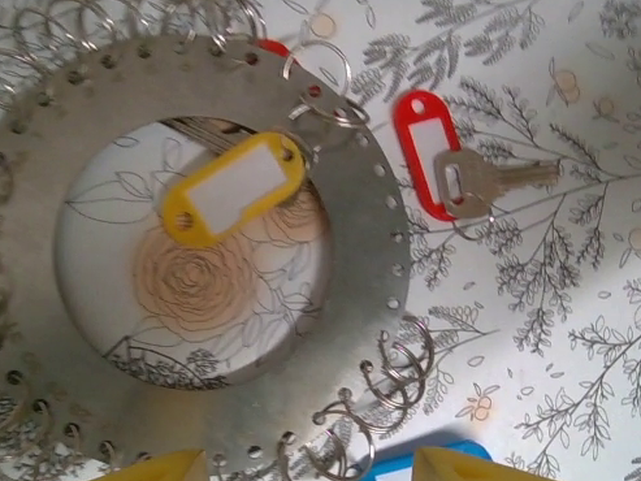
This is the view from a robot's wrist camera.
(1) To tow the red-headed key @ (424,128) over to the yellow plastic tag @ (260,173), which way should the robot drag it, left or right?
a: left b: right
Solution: a
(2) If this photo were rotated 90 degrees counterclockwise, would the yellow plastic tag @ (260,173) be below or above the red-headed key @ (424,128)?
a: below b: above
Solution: a
